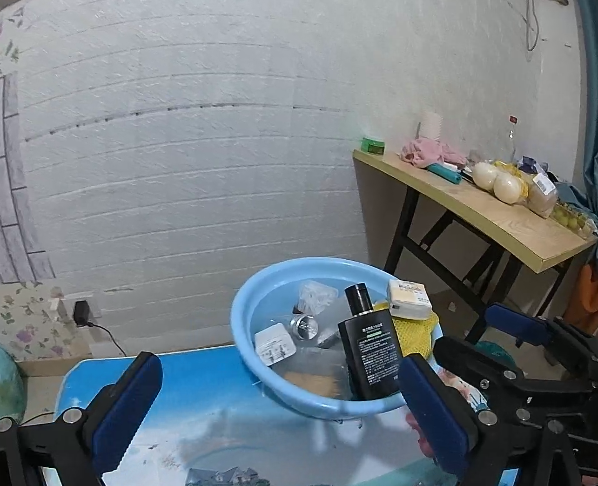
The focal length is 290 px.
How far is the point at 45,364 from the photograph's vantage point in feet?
2.201

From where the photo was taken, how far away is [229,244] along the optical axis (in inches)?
30.83

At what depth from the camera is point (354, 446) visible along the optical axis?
25.9cm

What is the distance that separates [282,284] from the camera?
0.400 m

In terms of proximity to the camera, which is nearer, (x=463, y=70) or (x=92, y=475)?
(x=92, y=475)

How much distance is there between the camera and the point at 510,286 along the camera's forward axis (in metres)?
0.525

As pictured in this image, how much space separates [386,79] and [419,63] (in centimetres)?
15.6

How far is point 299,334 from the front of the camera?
32.0 centimetres

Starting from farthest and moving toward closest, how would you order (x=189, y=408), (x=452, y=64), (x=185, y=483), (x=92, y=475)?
(x=452, y=64)
(x=189, y=408)
(x=185, y=483)
(x=92, y=475)

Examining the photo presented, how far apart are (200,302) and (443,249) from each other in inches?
39.43

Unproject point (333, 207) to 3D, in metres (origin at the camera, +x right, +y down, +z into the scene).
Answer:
(0.106, -0.108, 0.857)

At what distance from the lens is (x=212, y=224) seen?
2.415 feet

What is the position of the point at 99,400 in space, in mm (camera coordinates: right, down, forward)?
(-61, 47, 62)

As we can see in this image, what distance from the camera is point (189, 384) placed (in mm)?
309

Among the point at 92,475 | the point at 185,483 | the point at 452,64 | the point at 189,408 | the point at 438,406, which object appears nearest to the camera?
the point at 92,475

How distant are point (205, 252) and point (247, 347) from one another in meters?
0.551

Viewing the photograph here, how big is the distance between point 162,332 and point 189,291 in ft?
0.627

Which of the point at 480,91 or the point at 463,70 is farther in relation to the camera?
the point at 480,91

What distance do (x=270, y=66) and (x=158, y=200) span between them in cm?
42.7

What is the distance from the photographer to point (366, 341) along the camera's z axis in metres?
0.263

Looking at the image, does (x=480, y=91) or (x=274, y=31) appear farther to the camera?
(x=480, y=91)

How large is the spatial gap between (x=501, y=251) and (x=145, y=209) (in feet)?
3.010

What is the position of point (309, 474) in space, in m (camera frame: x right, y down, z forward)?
(0.016, 0.238, 0.225)
